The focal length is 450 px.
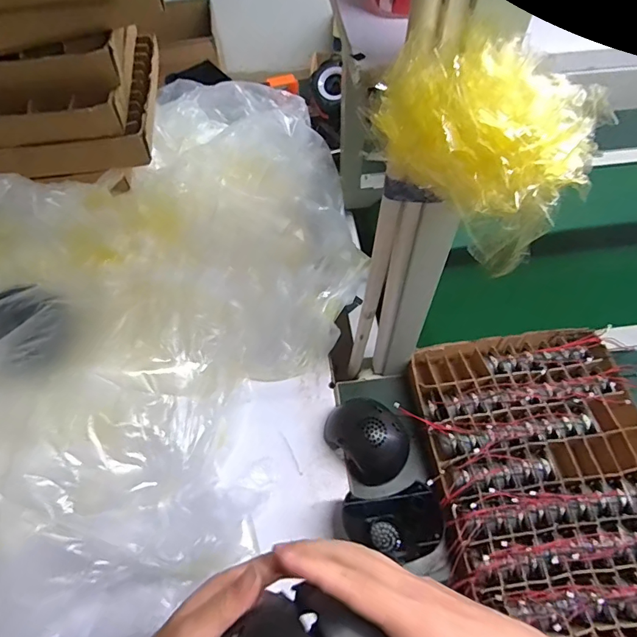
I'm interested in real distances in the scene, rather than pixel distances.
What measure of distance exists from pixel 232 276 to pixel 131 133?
261 millimetres

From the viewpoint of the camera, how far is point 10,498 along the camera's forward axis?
1.587ft

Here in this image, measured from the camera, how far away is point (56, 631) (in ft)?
1.861

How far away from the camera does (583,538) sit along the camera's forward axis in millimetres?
583

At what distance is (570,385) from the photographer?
692mm

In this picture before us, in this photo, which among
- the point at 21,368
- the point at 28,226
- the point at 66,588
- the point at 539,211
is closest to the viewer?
the point at 539,211

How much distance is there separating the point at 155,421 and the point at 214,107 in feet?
2.325

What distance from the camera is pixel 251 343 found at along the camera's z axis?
733 mm

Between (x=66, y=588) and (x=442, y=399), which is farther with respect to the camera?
(x=442, y=399)

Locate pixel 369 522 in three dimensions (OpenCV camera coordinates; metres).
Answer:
(0.073, 0.288, 0.633)

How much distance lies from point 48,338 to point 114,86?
1.175 ft

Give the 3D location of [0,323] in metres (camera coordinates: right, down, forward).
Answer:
(-0.445, 0.007, 0.626)

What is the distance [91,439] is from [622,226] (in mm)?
1157

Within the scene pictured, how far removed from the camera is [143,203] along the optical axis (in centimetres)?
77.8

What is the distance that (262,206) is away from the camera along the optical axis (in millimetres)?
794

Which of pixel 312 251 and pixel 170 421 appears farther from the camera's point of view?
pixel 312 251

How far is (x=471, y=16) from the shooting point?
0.907ft

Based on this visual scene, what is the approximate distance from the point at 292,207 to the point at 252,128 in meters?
0.176

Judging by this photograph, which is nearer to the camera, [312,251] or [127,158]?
[127,158]

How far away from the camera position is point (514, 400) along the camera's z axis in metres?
0.681

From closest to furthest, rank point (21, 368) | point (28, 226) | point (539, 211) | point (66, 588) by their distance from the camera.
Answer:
point (539, 211) < point (66, 588) < point (21, 368) < point (28, 226)

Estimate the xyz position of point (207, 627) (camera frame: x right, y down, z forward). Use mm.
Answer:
(-64, 179, 258)

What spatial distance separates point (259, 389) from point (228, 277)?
0.622ft
